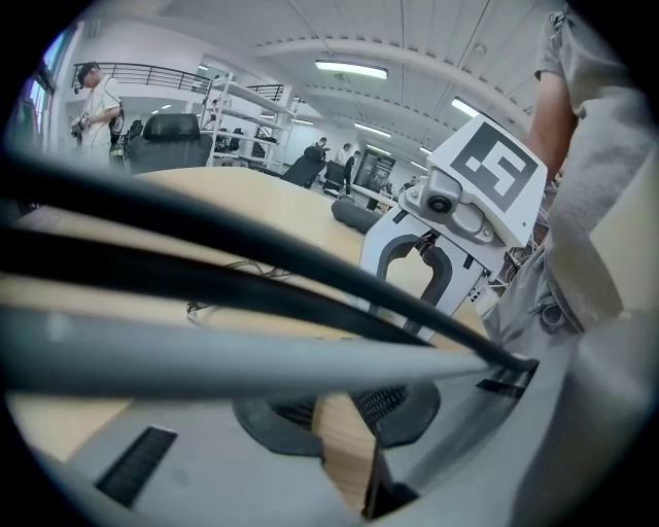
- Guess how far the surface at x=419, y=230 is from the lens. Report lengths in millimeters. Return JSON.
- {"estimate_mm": 127}
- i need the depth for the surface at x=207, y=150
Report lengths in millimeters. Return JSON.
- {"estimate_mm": 701}
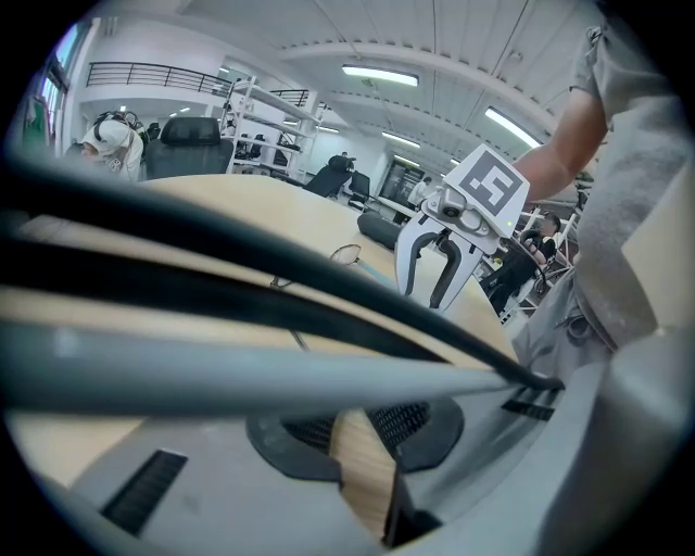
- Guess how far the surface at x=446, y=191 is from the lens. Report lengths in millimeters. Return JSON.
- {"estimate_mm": 139}
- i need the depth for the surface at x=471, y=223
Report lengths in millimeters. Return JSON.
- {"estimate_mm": 145}
